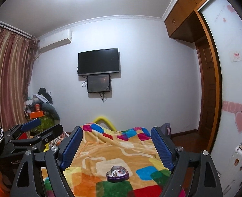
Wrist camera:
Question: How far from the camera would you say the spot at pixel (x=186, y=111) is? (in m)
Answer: Estimated at 1.745 m.

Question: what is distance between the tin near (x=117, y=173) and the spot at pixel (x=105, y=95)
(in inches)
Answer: About 56.2 in.

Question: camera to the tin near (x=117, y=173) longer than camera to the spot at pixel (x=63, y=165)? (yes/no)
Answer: yes

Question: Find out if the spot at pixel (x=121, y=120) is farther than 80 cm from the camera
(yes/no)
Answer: yes

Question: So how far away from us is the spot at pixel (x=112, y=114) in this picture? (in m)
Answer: Somewhere near 1.739 m.

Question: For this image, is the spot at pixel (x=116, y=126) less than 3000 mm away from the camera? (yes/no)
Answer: yes

